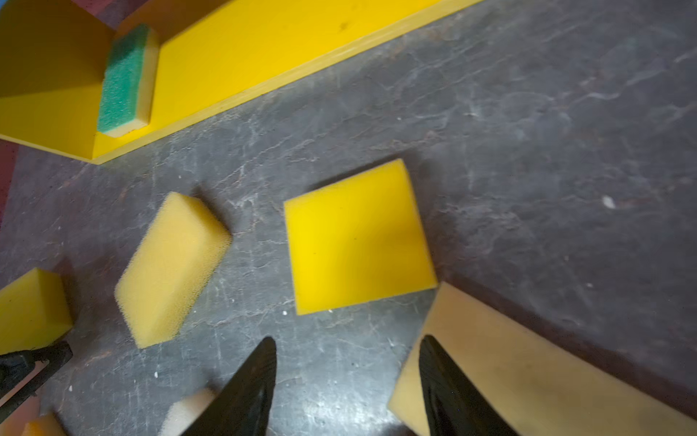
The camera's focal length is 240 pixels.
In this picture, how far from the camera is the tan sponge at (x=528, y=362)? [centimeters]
10.7

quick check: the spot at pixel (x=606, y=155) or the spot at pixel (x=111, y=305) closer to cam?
spot at pixel (x=606, y=155)

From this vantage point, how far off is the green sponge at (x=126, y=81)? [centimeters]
27.7

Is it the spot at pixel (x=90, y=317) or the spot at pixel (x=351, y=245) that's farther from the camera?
spot at pixel (x=90, y=317)

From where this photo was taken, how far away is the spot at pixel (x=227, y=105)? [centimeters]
24.4

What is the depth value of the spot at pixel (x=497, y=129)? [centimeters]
14.8

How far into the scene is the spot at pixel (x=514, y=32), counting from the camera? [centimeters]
15.3

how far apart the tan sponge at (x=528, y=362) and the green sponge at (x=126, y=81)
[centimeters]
42.0

